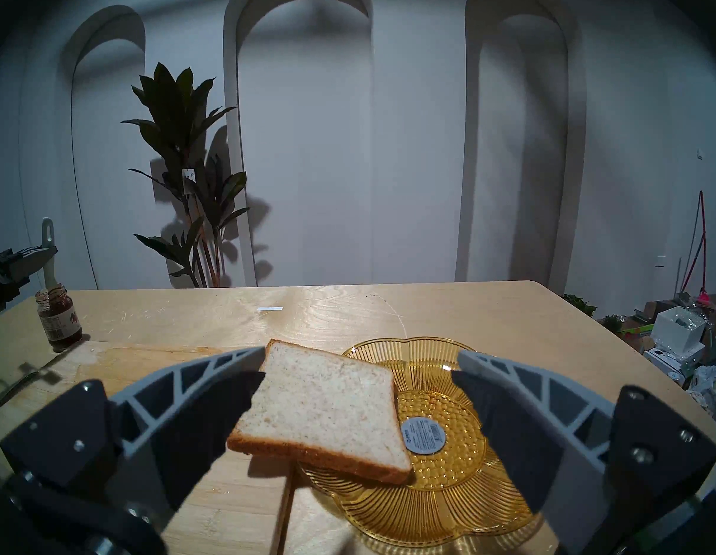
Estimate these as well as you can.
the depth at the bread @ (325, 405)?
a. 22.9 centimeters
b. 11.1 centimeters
a
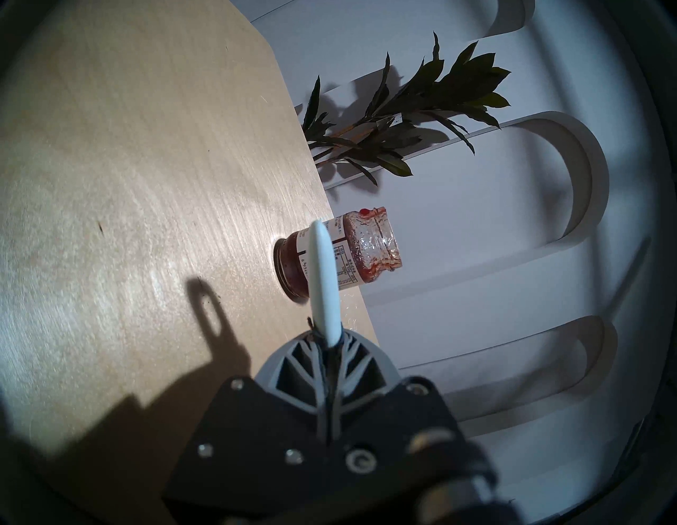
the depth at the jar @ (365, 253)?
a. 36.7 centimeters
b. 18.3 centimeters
b
